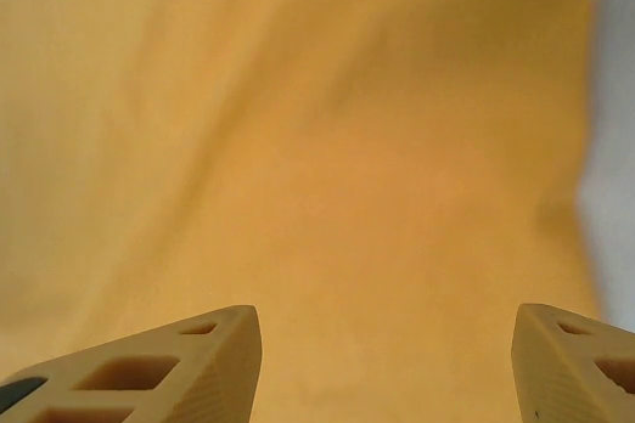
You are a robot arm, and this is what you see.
How far off is the yellow cloth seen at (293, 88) from whoever took this picture?
Options: 14 centimetres | 9 centimetres | 20 centimetres | 30 centimetres
Answer: 20 centimetres
Calculate the tool-frame translation, excluding approach, that aligns the gripper with the yellow cloth.
Options: left by 4 centimetres, then up by 1 centimetre | right by 4 centimetres, then up by 1 centimetre
Answer: left by 4 centimetres, then up by 1 centimetre
